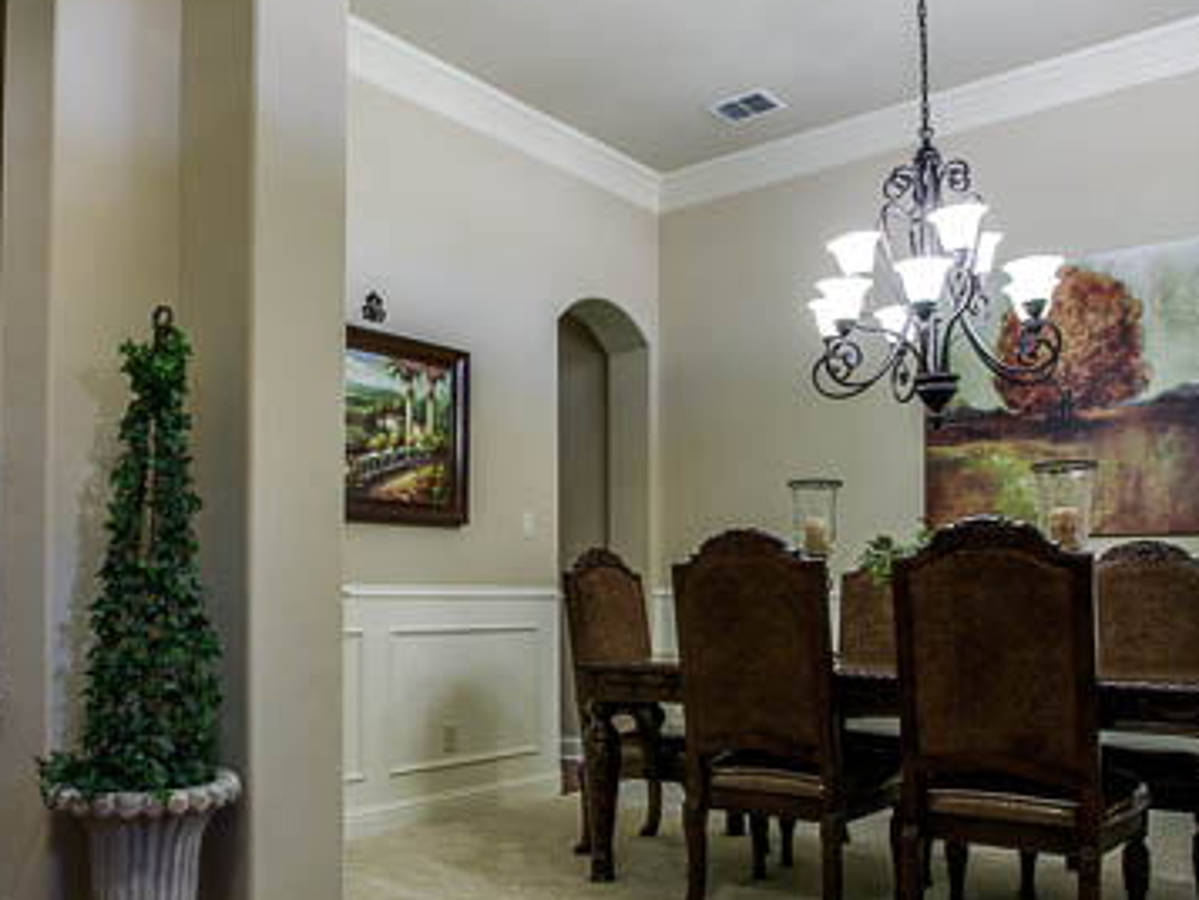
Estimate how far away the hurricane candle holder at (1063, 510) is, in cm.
312.5
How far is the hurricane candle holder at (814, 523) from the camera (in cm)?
387.9
